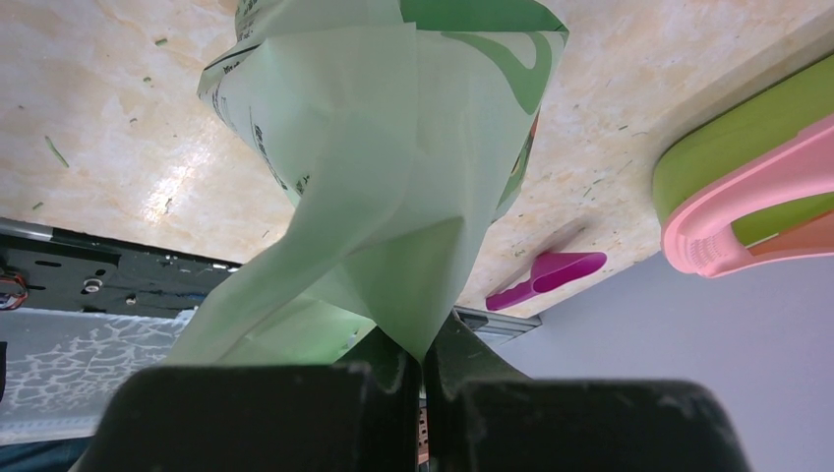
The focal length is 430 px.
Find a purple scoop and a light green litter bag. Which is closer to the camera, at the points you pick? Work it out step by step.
Purple scoop: pixel (560, 267), depth ≈ 57.6 cm
Light green litter bag: pixel (381, 100), depth ≈ 8.9 cm
Depths: 8.9 < 57.6
Closer to the camera: light green litter bag
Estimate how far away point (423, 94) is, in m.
0.093
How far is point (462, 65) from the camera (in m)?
0.101
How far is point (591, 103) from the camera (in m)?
0.367
